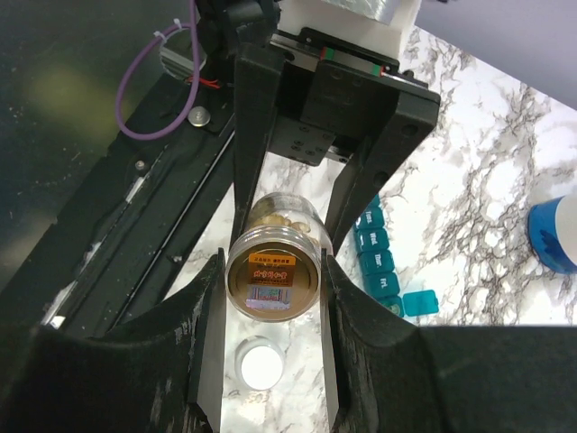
When you look at this photo, can you tell me which of the two, point (363, 215) or point (316, 254), is positioned farther away from the camera that took it?
Point (363, 215).
What's the camera depth reading for point (407, 17)?
5.5 inches.
What's the camera's distance to point (22, 257)?
15.8 inches.
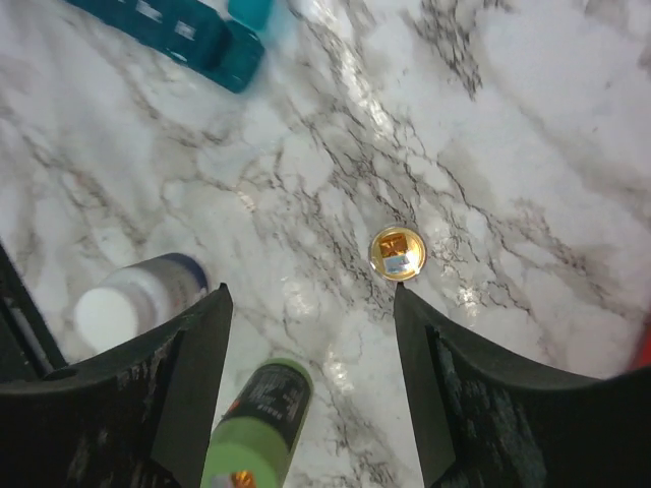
When you look at this photo, can you tell me which of the two, point (380, 462) or point (591, 139), is positioned farther away from the camera that took it?
Point (380, 462).
What's the camera depth reading for point (47, 290)?
12.8 inches.
What's the camera's distance to point (138, 154)?
11.7 inches.
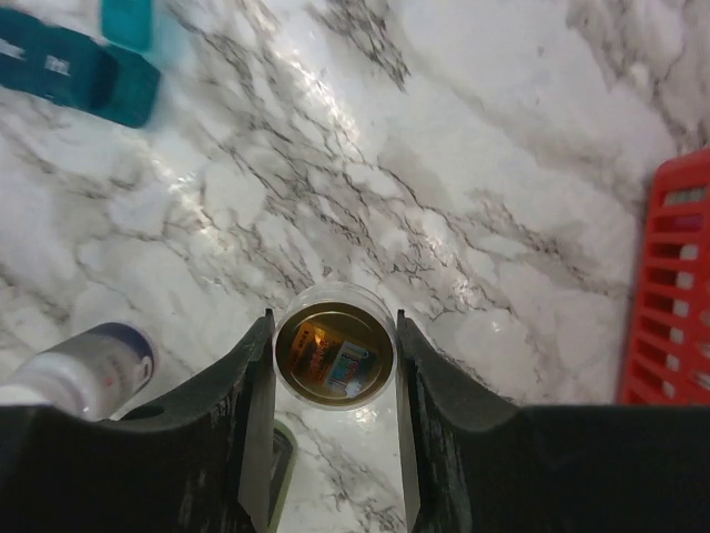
When you look at this photo, can you tell me which of the two, point (200, 400) or point (422, 308), is positioned farther away from the camera that took it?
Point (422, 308).
What's the camera depth reading for point (689, 127)?
10.0 inches.
What's the camera's distance to point (351, 99)?
10.1 inches.
